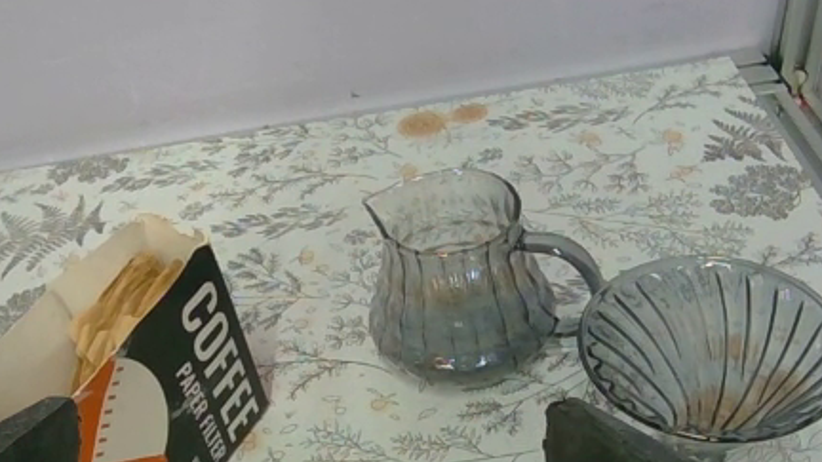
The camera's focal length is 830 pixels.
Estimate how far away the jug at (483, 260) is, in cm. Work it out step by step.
Physical span ≈ 11.5 cm
Edge pixels: (480, 172), (489, 379)
Apparent span = sqrt((489 - 480)^2 + (379 - 172)^2) = 207 px
Distance = focal length * physical span / apparent span = 830 * 11.5 / 207 = 46.1 cm
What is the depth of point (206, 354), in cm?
42.8
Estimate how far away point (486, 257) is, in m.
0.43
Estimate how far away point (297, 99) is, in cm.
73.7
